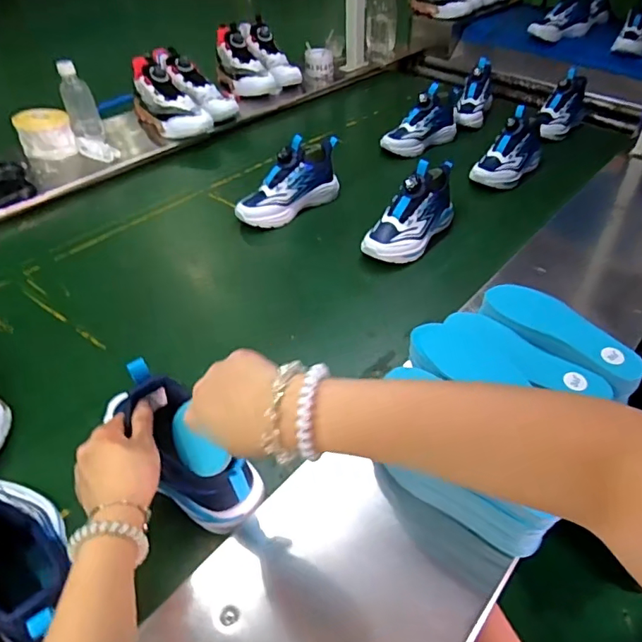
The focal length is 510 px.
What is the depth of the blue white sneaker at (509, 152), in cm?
106.4
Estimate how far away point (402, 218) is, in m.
0.849
